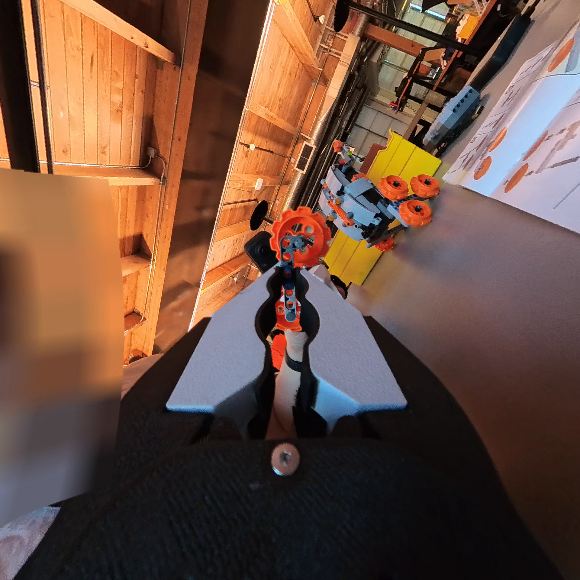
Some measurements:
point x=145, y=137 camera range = 2.929 m.
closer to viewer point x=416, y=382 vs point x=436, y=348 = Point x=416, y=382.
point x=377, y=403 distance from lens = 0.065 m.
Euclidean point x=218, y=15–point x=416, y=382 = 3.544 m.
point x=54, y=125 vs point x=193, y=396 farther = Point x=54, y=125.
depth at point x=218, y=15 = 2.319 m.
